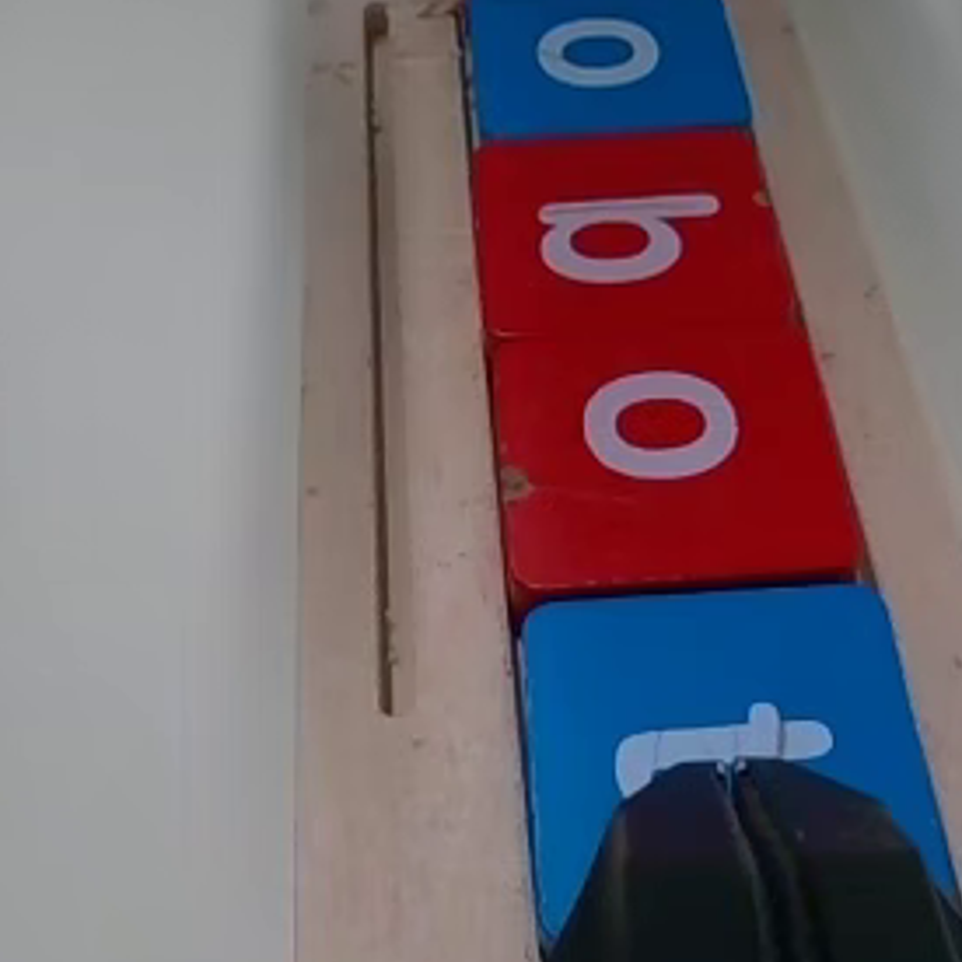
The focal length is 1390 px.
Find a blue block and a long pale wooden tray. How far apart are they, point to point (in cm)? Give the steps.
Blue block: at (757, 676), depth: about 11.5 cm
Long pale wooden tray: at (414, 907), depth: about 11.4 cm
Offset across the image: about 3.4 cm
Depth offset = 11.5 - 11.4 = 0.1 cm
Distance = sqrt(offset across the image^2 + depth offset^2) = sqrt(3.4^2 + 0.1^2) = 3.4 cm
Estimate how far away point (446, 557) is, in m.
0.133
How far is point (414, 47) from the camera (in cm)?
17.8
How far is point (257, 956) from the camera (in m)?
0.121
